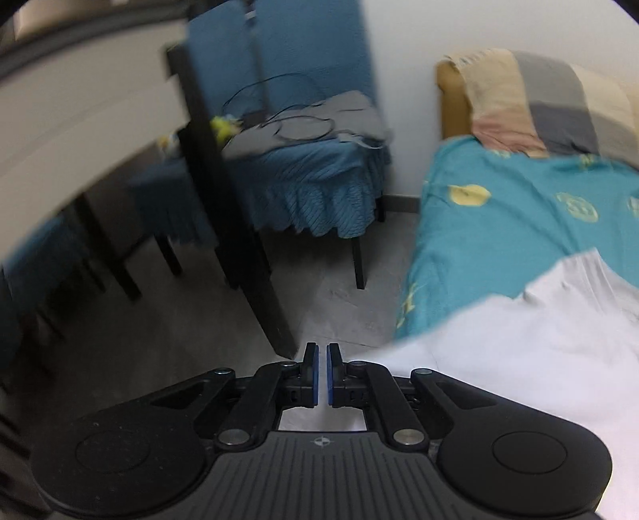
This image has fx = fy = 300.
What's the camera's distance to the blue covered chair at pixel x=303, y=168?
0.629 m.

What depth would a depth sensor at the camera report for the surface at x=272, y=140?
0.633 m.

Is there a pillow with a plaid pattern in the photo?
Yes, there is a plaid pillow in the photo.

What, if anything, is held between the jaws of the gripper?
Nothing is held

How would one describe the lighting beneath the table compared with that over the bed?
Dimmer beneath the table

